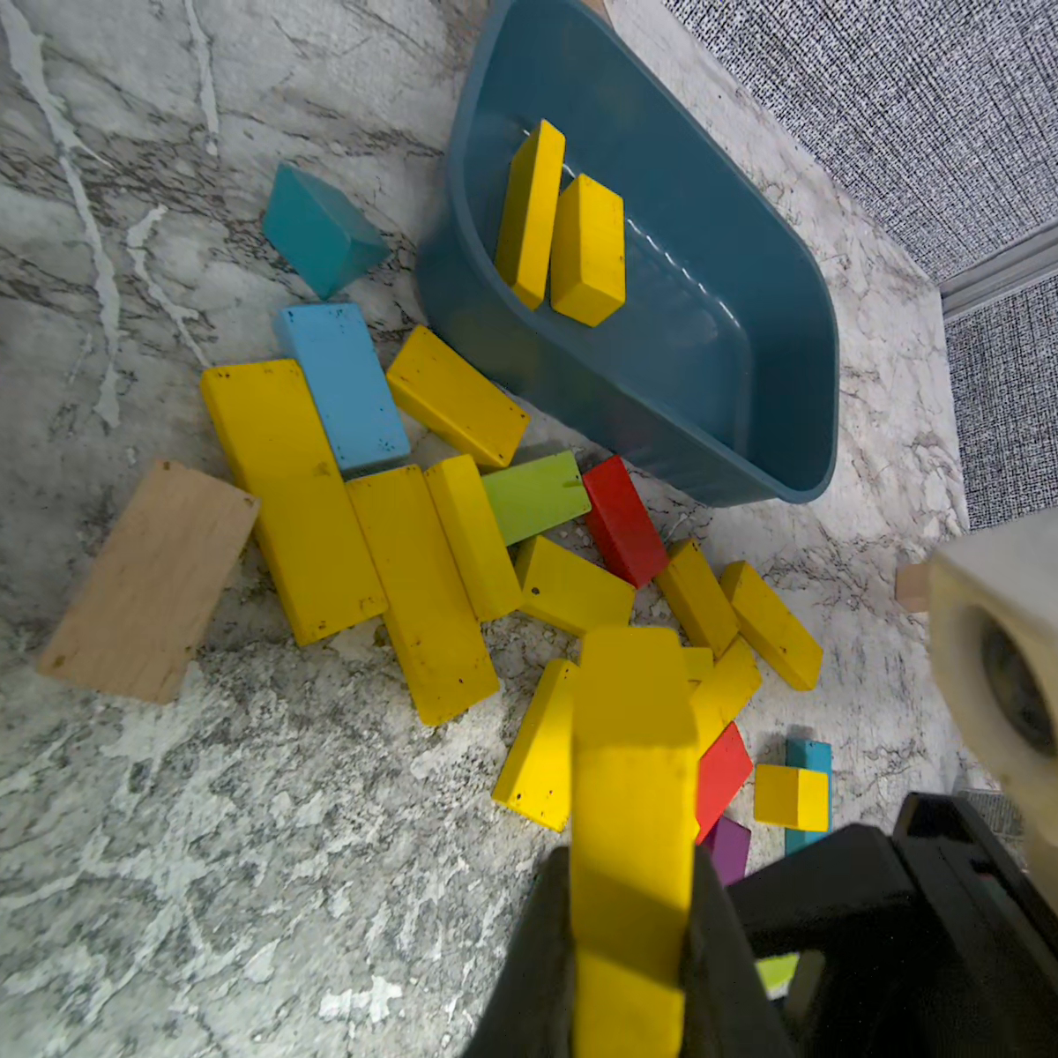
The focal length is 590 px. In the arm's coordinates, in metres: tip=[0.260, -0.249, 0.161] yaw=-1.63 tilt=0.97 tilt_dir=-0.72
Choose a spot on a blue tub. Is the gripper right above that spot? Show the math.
Blue tub: pixel (721, 302)
Spot straight below the gripper: (329, 779)
Offset right in the picture ≈ 0.210 m
Offset up in the picture ≈ 0.259 m
Picture right, in the arm's axes = (cos(yaw), sin(yaw)) = (cos(-1.63), sin(-1.63)) = (-0.059, -0.998)
Picture up, in the arm's axes = (-sin(yaw), cos(yaw)) = (0.998, -0.059)
Move = offset right × picture right + offset up × picture up = 0.210 × (-0.059, -0.998) + 0.259 × (0.998, -0.059) = (0.246, -0.225) m
Goal = tip + move = (0.260, -0.249) + (0.246, -0.225) = (0.506, -0.474) m
Length of the move = √(0.246² + (-0.225)²) = 0.333 m
Lined up (within 0.02 m)? 0.333 ≥ 0.02, so no
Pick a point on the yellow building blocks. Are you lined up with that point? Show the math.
Yellow building blocks: pixel (300, 495)
Spot straight below the gripper: (329, 779)
Offset right in the picture ≈ -0.023 m
Offset up in the picture ≈ 0.087 m
Picture right, in the arm's axes = (cos(yaw), sin(yaw)) = (cos(-1.63), sin(-1.63)) = (-0.059, -0.998)
Picture up, in the arm's axes = (-sin(yaw), cos(yaw)) = (0.998, -0.059)
Move = offset right × picture right + offset up × picture up = -0.023 × (-0.059, -0.998) + 0.087 × (0.998, -0.059) = (0.088, 0.018) m
Goal = tip + move = (0.260, -0.249) + (0.088, 0.018) = (0.348, -0.231) m
Length of the move = √(0.088² + 0.018²) = 0.090 m
Lined up (within 0.02 m)? 0.090 ≥ 0.02, so no
